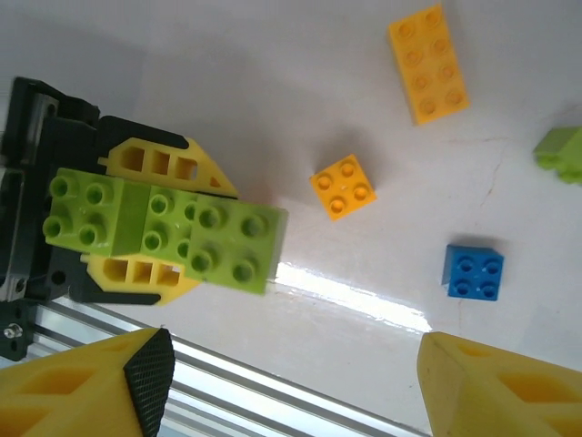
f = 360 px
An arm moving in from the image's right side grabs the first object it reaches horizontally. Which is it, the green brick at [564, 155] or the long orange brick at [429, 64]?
The green brick.
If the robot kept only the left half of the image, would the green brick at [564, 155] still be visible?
No.
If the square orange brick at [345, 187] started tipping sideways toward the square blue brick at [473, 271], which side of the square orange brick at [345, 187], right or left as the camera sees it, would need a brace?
Right.
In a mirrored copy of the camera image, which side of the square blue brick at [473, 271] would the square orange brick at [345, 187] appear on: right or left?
Right.
